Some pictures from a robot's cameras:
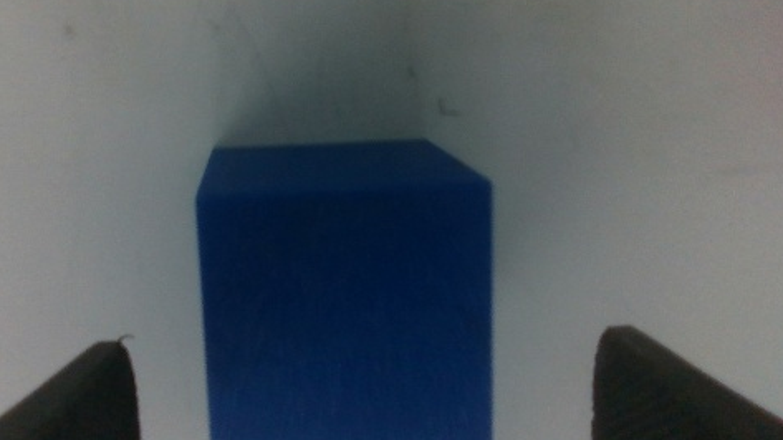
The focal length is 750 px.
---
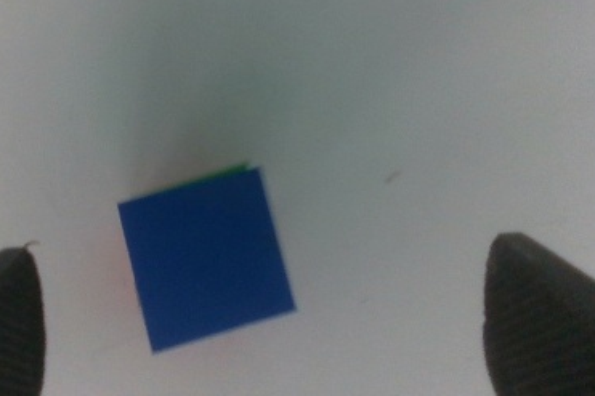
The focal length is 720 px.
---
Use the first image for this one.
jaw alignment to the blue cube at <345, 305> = 0.2in to the left and 0.5in up
